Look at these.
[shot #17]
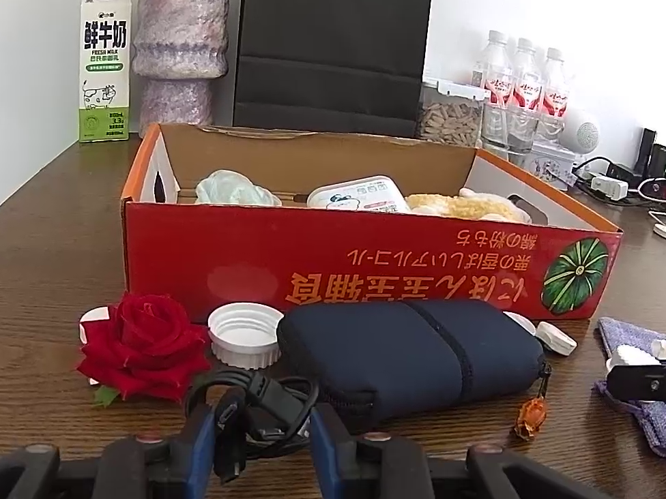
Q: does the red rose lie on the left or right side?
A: left
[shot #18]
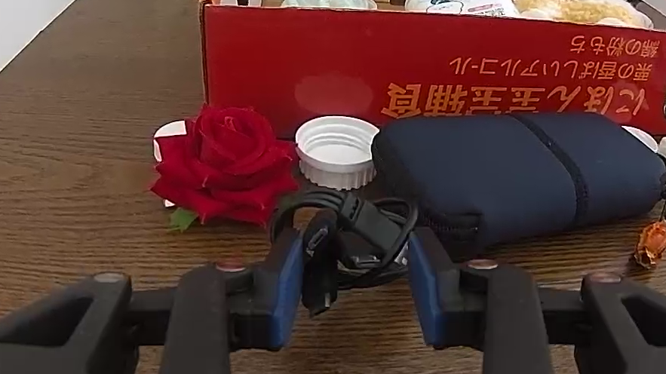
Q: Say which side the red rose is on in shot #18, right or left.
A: left
